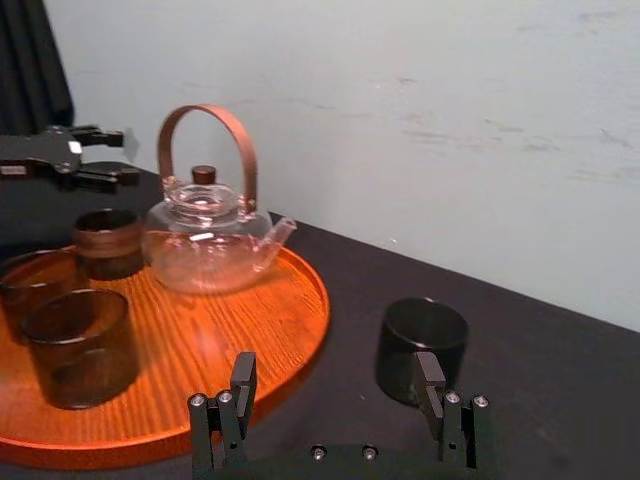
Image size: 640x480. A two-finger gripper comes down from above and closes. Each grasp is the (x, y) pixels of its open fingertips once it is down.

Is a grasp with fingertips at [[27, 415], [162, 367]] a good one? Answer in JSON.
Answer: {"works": false, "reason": "misses"}

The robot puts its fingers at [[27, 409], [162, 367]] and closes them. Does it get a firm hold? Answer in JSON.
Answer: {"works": false, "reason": "slips"}

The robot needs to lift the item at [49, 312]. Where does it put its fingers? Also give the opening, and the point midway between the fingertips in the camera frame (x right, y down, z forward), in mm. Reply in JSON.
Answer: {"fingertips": [[8, 366], [147, 326]], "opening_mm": 89, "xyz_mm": [-175, 72, 286]}

